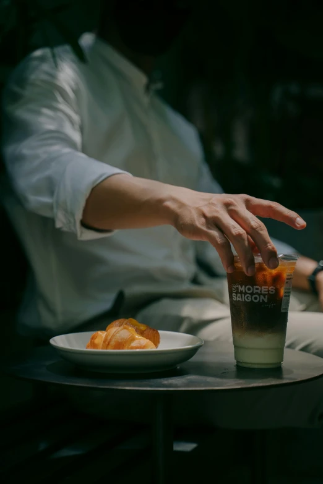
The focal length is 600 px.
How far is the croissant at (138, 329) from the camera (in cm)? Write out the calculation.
Endpoints: (108, 325), (159, 342)
Real size ≈ 8.6 cm
Size in pixels = √((159 - 108)² + (342 - 325)²) = 54 px
Depth = focal length × real size / size in pixels = 600 × 8.6 / 54 = 95.6 cm
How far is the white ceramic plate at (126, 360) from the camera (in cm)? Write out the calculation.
Endpoints: (50, 344), (203, 342)
Real size ≈ 22.0 cm
Size in pixels = √((203 - 50)² + (344 - 342)²) = 153 px
Depth = focal length × real size / size in pixels = 600 × 22.0 / 153 = 86.3 cm
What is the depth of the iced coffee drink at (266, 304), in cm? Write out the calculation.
Endpoints: (260, 256), (244, 367)
Real size ≈ 16.9 cm
Size in pixels = √((260 - 244)² + (367 - 256)²) = 112 px
Depth = focal length × real size / size in pixels = 600 × 16.9 / 112 = 90.5 cm
